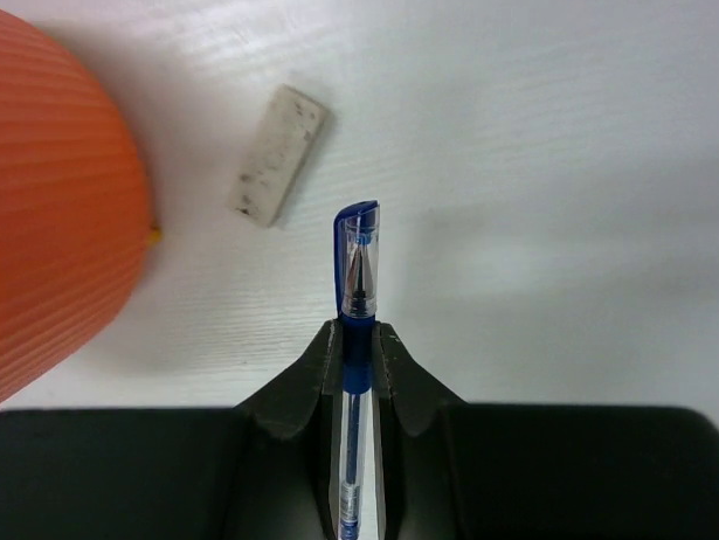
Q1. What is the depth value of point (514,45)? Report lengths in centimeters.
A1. about 16.2 centimeters

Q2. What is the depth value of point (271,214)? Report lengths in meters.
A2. about 0.185 meters

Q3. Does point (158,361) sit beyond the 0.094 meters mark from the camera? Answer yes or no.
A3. yes

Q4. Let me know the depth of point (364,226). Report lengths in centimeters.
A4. about 12.8 centimeters

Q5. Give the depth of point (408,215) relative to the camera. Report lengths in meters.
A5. about 0.186 meters

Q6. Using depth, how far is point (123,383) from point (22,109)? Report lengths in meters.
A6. about 0.152 meters

